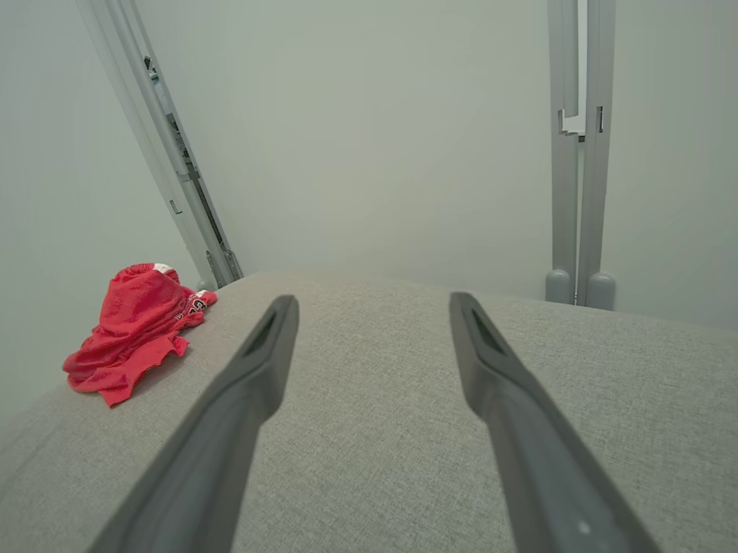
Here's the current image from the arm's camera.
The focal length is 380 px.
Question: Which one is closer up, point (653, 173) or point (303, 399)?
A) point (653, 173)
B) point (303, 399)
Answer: B)

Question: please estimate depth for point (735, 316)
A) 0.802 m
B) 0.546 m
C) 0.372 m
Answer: B)

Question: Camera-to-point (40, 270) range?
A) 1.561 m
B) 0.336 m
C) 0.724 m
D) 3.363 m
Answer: C)

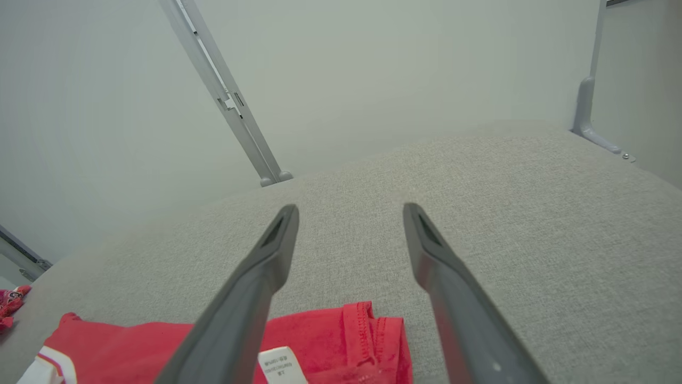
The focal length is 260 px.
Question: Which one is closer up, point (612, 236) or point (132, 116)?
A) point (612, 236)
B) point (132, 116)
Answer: A)

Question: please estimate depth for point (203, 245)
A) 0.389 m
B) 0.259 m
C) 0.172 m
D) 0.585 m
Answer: A)

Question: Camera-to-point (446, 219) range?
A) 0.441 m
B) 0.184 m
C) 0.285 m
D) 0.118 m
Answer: C)

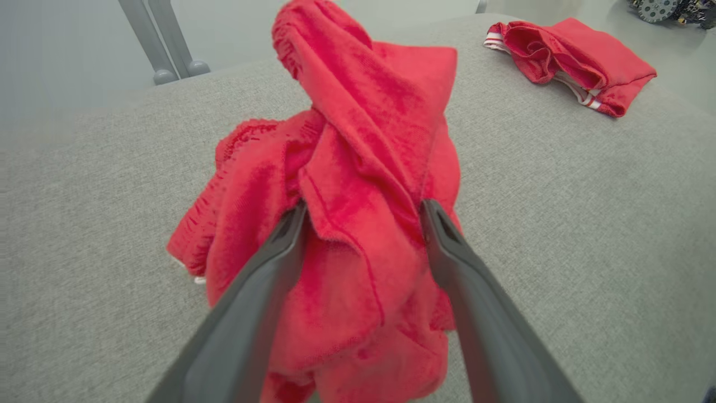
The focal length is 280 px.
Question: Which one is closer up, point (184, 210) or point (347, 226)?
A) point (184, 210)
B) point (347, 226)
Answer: B)

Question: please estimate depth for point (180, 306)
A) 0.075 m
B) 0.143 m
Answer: B)

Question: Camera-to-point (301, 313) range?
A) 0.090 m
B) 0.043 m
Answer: A)

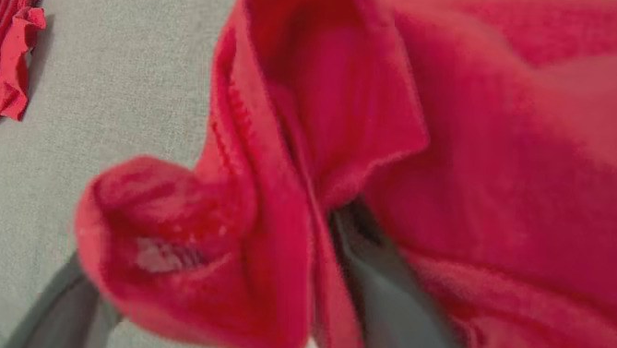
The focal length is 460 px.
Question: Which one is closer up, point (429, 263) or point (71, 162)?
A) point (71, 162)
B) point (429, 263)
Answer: B)

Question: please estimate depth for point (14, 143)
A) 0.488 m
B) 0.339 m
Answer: B)

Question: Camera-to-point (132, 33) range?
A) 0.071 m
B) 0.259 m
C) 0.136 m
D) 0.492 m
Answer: B)

